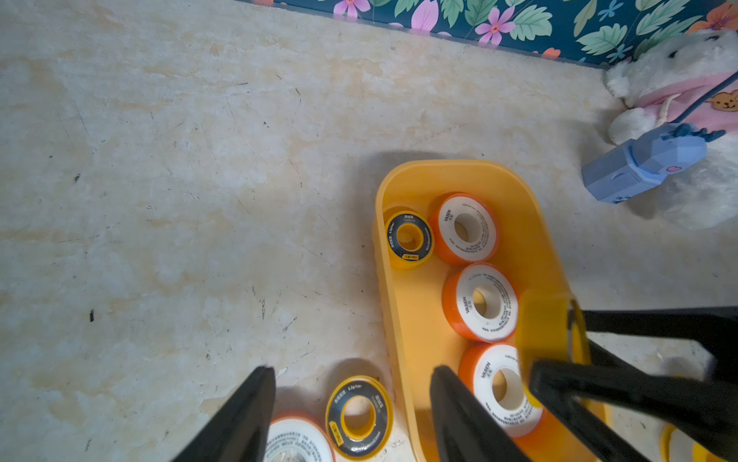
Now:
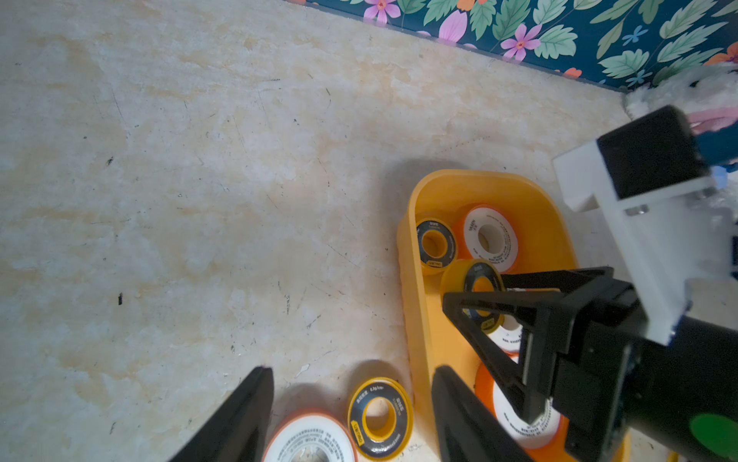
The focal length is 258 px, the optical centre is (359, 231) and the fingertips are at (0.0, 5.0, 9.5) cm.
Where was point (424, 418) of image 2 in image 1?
[402, 414]
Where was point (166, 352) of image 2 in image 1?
[140, 366]
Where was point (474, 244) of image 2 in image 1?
[451, 234]
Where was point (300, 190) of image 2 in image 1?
[271, 193]
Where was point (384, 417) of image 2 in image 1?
[365, 415]
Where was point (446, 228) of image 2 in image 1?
[421, 221]
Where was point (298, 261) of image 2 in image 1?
[272, 265]
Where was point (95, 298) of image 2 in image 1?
[66, 316]
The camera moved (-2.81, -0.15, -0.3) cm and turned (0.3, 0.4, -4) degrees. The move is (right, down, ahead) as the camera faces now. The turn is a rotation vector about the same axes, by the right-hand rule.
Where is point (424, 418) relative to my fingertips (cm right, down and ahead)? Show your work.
Match in image 1: (402, 414)
Lens distortion: small
Corrected for the turn = (402, 414) rotated by (-0.3, -0.4, 4) degrees = (387, 418)
Disparity in x = 387 - 424 = -37 px
Pixels from centre = 387 - 359 = 28 px
Depth = (focal length * move right - pixels from centre * move ahead) / disparity = (258 * (-2.81) - 28 * (-0.3)) / (-37) = (-724.98 - (-8.4)) / (-37) = -716.58 / (-37) = 19.4 cm
Right of the camera: about 4.9 cm
Down from the camera: about 13.2 cm
Offset = (right, down, depth) - fingertips = (4.9, 13.2, 19.4) - (0.0, 5.0, 9.5) = (4.9, 8.2, 9.9) cm
Between the fingers? no
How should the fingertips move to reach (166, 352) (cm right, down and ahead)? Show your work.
Match in image 1: (140, 366)
Lens distortion: small
Corrected for the turn = (140, 366) rotated by (-0.3, -0.4, 4) degrees = (127, 353)
Disparity in x = 127 - 166 = -39 px
Pixels from centre = 127 - 359 = -232 px
Depth = (focal length * move right - pixels from centre * move ahead) / disparity = (258 * (-2.81) - (-232) * (-0.3)) / (-39) = (-724.98 - 69.6) / (-39) = -794.58 / (-39) = 20.4 cm
Right of the camera: about -15.2 cm
Down from the camera: about 9.0 cm
Offset = (right, down, depth) - fingertips = (-15.2, 9.0, 20.4) - (0.0, 5.0, 9.5) = (-15.2, 4.0, 10.9) cm
Between the fingers? no
